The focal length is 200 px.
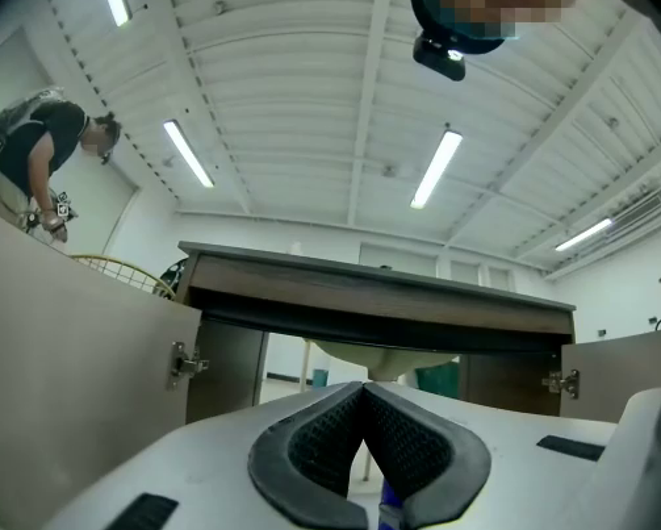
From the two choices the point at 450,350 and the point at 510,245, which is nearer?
the point at 450,350

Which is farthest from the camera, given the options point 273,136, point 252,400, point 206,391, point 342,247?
point 342,247

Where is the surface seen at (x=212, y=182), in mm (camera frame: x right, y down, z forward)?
(-2025, -1431, 3110)

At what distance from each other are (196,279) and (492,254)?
4.463 metres

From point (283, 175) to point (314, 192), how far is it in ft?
1.817

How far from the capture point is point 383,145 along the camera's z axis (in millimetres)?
2130

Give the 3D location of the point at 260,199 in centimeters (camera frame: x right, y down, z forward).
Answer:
(-126.3, -119.4, 350.3)

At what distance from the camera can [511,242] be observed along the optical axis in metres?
2.855

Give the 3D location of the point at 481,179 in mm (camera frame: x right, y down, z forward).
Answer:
(1925, -1178, 2081)

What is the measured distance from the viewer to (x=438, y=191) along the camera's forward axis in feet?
8.220

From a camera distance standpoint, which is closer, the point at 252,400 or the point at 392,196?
the point at 252,400

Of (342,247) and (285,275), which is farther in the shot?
(342,247)

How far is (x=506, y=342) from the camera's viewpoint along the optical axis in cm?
22.8

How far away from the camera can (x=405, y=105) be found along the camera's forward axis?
163.6 centimetres

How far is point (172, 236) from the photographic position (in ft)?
11.967

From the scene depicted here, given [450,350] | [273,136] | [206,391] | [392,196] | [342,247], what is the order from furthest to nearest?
[342,247] → [392,196] → [273,136] → [206,391] → [450,350]

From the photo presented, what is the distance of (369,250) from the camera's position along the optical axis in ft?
11.459

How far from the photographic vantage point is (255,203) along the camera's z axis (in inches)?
142.49

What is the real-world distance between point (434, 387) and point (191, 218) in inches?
205.97

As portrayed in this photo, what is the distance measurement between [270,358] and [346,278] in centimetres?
303.4

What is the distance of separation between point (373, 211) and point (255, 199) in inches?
83.83

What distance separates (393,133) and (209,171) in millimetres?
2883

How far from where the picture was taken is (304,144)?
2350mm
